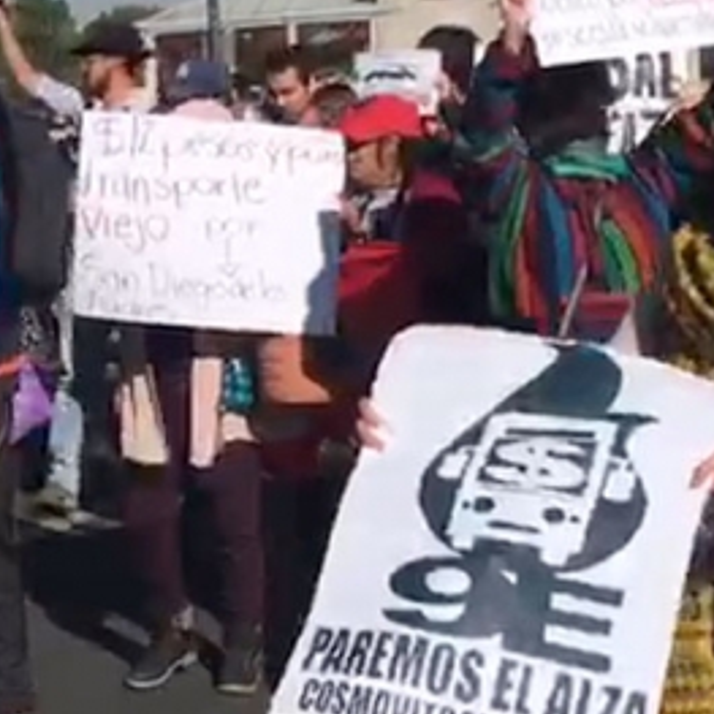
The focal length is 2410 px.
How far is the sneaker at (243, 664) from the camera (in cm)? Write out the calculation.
Edge pixels: (239, 633), (240, 696)
Physical size across the line of sight ~ 18.8 cm
Apparent size = sqrt((240 - 239)**2 + (696 - 633)**2) = 63 px
Distance = focal length * physical size / apparent size = 2410 * 18.8 / 63 = 719.2 cm
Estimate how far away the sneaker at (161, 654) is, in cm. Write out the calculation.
Edge pixels: (124, 684), (197, 633)
Physical size across the line of sight ~ 26.8 cm
Apparent size = sqrt((197 - 124)**2 + (684 - 633)**2) = 89 px
Distance = focal length * physical size / apparent size = 2410 * 26.8 / 89 = 725.7 cm
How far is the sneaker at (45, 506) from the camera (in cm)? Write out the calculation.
Edge pixels: (19, 508), (78, 509)
Physical size across the line of sight ~ 24.5 cm
Apparent size = sqrt((78 - 19)**2 + (509 - 508)**2) = 59 px
Distance = focal length * physical size / apparent size = 2410 * 24.5 / 59 = 1000.8 cm
